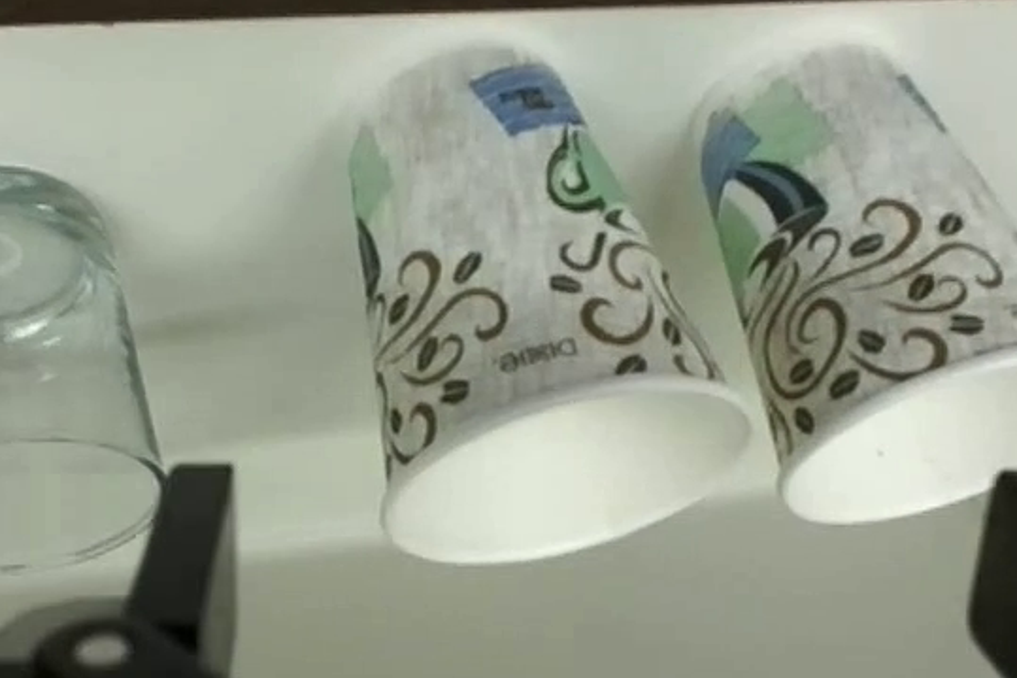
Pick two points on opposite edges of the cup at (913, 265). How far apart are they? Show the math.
Real span ≈ 12.7 cm
Edges: (857, 45), (972, 493)
Apparent span = √((972 − 857)² + (493 − 45)²) = 463 px
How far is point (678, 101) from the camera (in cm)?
38.8
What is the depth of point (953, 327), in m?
0.320
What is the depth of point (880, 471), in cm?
38.5
